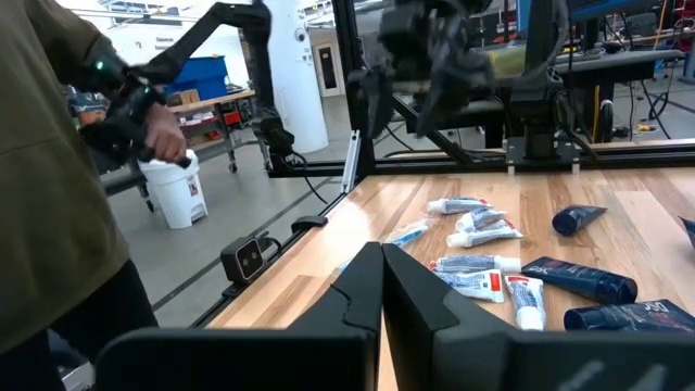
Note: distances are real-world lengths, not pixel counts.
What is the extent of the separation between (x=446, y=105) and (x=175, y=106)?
3.35m

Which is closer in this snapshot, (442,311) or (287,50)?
(442,311)

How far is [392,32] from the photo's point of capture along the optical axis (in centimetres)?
39.1

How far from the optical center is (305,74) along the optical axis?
181.73 inches

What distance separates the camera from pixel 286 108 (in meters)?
4.60

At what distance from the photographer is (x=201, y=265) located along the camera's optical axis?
237.2 cm

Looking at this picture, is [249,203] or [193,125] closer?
[249,203]

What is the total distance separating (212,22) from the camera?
70.1 cm

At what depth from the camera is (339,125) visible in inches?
216.02

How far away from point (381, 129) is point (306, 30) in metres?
4.68

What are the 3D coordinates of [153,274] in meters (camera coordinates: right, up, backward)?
(-1.292, -0.509, -2.341)

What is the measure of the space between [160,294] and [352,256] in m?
2.02

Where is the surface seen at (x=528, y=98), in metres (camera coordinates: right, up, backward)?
(0.324, 0.179, -0.631)

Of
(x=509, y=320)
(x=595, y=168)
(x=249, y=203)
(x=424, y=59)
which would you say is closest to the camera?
(x=509, y=320)

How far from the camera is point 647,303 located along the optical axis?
309 mm

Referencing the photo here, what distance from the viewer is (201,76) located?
3.52m

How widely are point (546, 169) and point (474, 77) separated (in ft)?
1.25

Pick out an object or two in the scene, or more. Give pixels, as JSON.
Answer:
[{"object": "person", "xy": [54, 196]}]
